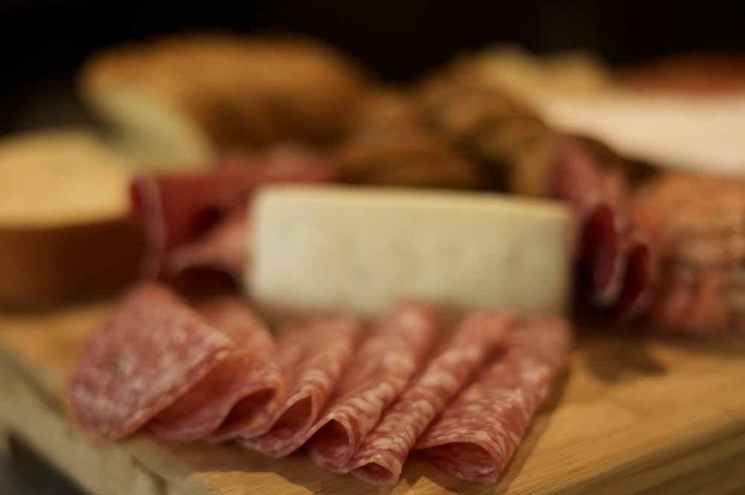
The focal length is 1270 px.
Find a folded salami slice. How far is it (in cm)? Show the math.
Pixel: (429, 395)
Endpoints: (360, 477), (501, 311)
Size in the image = √((501 - 360)² + (477 - 311)²) = 218 px
Actual size ≈ 7.1 cm
Depth = focal length × actual size / size in the image = 1270 × 7.1 / 218 = 41.4 cm
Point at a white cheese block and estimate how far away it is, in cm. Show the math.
Pixel: (406, 250)
Endpoints: (249, 241), (569, 253)
Size in the image = √((569 - 249)² + (253 - 241)²) = 320 px
Actual size ≈ 12.5 cm
Depth = focal length × actual size / size in the image = 1270 × 12.5 / 320 = 49.6 cm
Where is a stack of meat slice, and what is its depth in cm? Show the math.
Pixel: (319, 383)
Endpoints: (77, 368), (546, 394)
Size in the image = √((546 - 77)² + (394 - 368)²) = 470 px
Actual size ≈ 15.8 cm
Depth = focal length × actual size / size in the image = 1270 × 15.8 / 470 = 42.7 cm
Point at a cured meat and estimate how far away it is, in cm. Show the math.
Pixel: (211, 195)
Endpoints: (143, 225), (322, 155)
Size in the image = √((322 - 143)² + (225 - 155)²) = 192 px
Actual size ≈ 8.3 cm
Depth = focal length × actual size / size in the image = 1270 × 8.3 / 192 = 54.9 cm
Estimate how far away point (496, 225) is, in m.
0.488
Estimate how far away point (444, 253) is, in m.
0.492
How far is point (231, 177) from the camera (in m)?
0.557
